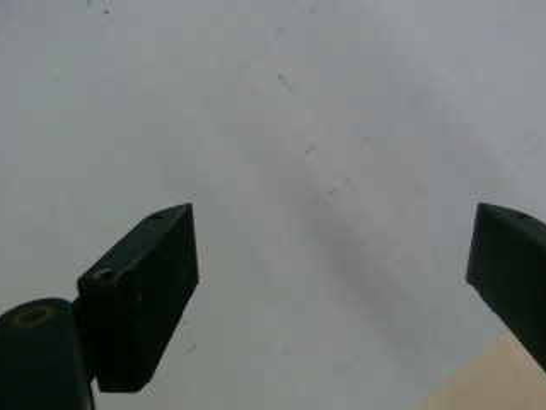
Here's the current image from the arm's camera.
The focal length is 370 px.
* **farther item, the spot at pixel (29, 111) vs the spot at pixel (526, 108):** the spot at pixel (29, 111)
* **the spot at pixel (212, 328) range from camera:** 21.0 cm
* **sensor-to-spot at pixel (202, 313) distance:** 21.1 cm
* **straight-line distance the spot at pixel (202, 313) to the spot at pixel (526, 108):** 21.1 cm
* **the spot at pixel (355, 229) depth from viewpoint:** 20.1 cm
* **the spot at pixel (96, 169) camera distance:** 22.4 cm
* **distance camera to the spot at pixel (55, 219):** 22.6 cm
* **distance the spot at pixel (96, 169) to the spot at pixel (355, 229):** 15.4 cm
